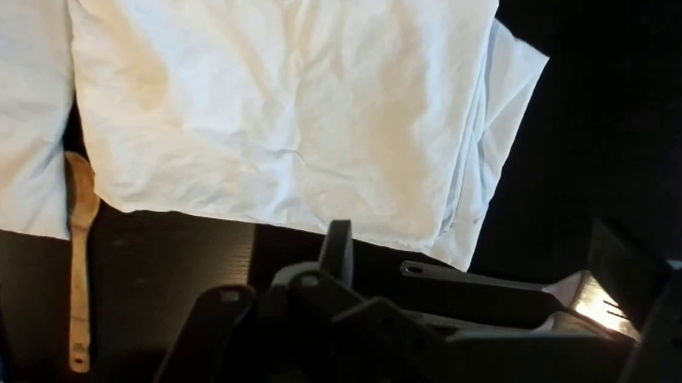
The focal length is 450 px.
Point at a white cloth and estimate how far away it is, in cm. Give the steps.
Pixel: (296, 106)
Edge pixels: (73, 54), (516, 129)
Span in pixels = sqrt((516 - 73)**2 + (129 - 54)**2) = 449 px
Real span ~ 38.5 cm
Distance = focal length * real span / span in pixels = 450 * 38.5 / 449 = 38.6 cm
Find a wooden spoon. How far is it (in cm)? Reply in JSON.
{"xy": [80, 177], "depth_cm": 43.8}
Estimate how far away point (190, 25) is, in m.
0.35
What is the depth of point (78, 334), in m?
0.54
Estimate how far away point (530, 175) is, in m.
0.43
